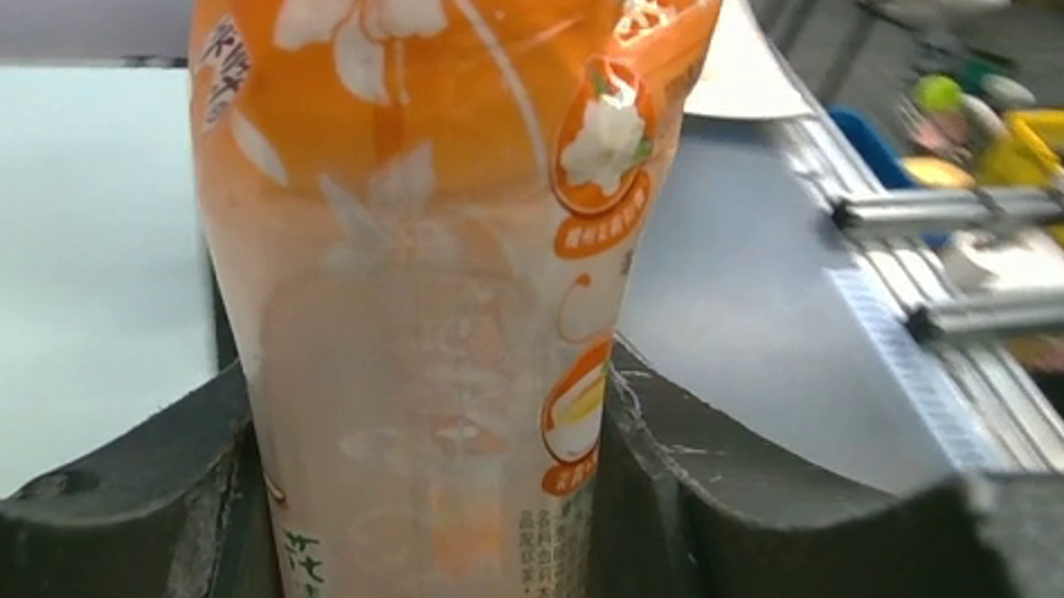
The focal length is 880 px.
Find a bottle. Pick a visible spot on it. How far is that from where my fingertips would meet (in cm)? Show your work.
Where the fingertips would meet: pixel (446, 322), depth ≈ 14.9 cm
Bottle: pixel (451, 122), depth ≈ 7.4 cm
Ahead = object depth - fingertip depth = 7.4 - 14.9 = -7.5 cm
Right of the fingertips ≈ 0.1 cm
Down from the fingertips ≈ -2.6 cm
Straight-line distance = √(ahead² + right² + down²) = √((-7.5)² + 0.1² + (-2.6)²) = 7.9 cm
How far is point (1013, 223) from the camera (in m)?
0.820
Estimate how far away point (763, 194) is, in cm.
79.4
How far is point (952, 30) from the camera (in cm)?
289.7
